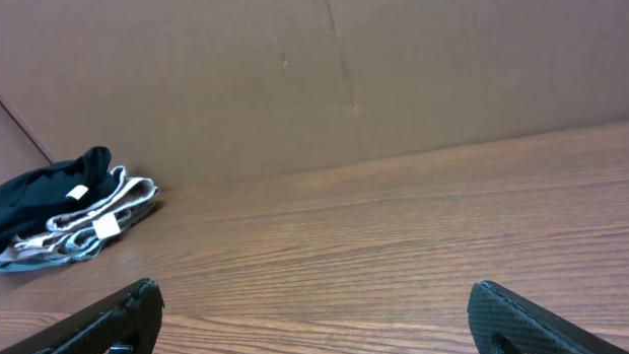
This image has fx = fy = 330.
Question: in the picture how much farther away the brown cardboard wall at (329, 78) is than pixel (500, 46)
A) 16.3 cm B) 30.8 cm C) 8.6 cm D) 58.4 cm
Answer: C)

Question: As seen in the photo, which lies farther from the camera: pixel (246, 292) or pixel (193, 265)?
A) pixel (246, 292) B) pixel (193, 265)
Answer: B)

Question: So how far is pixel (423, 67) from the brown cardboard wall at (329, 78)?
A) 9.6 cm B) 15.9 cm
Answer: B)

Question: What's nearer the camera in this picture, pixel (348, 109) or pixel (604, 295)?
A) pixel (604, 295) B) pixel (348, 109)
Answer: A)

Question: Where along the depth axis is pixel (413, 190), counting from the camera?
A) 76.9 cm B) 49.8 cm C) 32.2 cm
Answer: B)

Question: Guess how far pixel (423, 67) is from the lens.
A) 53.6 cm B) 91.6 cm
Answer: A)

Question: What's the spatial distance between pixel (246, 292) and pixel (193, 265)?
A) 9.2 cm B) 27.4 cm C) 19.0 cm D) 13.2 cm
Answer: D)

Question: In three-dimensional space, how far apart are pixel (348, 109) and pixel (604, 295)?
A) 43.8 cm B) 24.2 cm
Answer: A)

